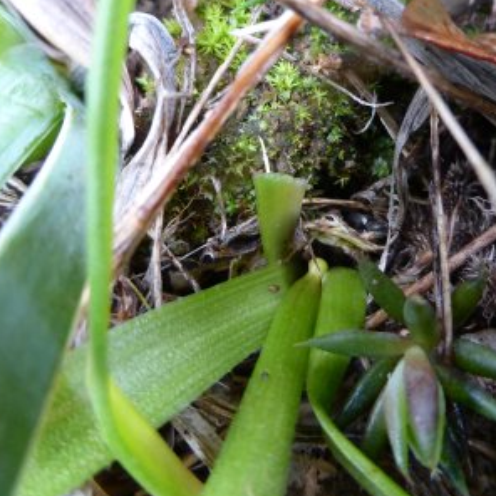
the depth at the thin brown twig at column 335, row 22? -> 0.119 m
